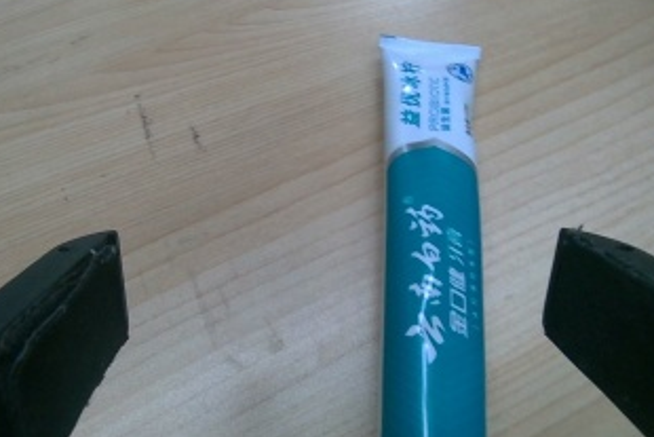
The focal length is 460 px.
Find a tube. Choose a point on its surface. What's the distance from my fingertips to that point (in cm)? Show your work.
Where the fingertips would meet: pixel (324, 252), depth ≈ 11.4 cm
Tube: pixel (433, 286), depth ≈ 14.7 cm
Ahead = object depth − fingertip depth = 14.7 − 11.4 = 3.3 cm
Right of the fingertips ≈ 3.8 cm
Down from the fingertips ≈ 1.3 cm
Total distance = √(ahead² + right² + down²) = √(3.3² + 3.8² + 1.3²) = 5.2 cm
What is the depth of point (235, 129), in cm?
21.3
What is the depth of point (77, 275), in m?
0.07
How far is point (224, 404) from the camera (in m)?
0.16
